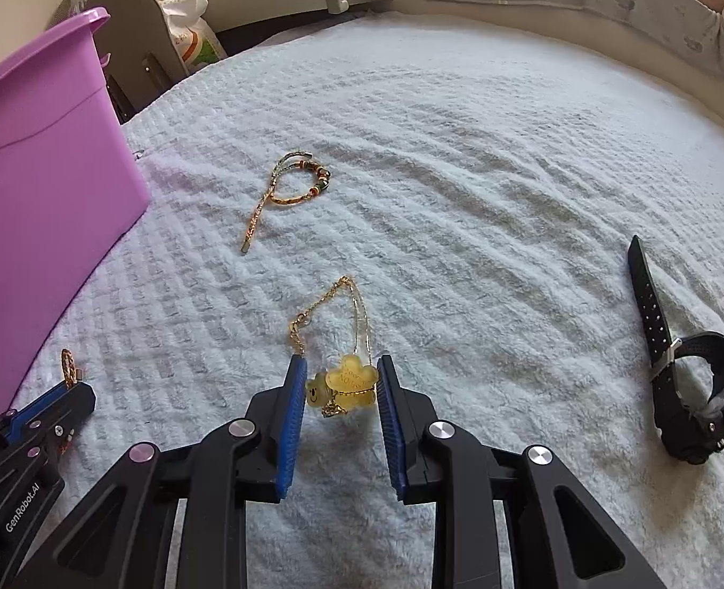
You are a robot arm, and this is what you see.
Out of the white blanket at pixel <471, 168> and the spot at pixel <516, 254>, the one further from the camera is the white blanket at pixel <471, 168>.
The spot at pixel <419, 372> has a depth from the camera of 0.138 m.
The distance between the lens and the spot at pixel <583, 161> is 0.223 m.
